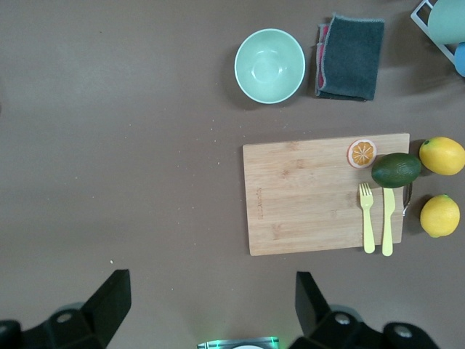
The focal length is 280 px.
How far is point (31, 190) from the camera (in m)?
0.57
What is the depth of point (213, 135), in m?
0.55
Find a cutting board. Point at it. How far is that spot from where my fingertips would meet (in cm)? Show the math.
Where the fingertips would meet: pixel (215, 278), depth ≈ 16.4 cm
Cutting board: pixel (312, 193), depth ≈ 56.8 cm
Ahead = object depth - fingertip depth = 56.8 - 16.4 = 40.4 cm
Right of the fingertips ≈ 17.0 cm
Down from the fingertips ≈ -2.3 cm
Total distance = sqrt(ahead^2 + right^2 + down^2) = sqrt(40.4^2 + 17.0^2 + (-2.3)^2) = 43.9 cm
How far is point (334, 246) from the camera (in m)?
0.60
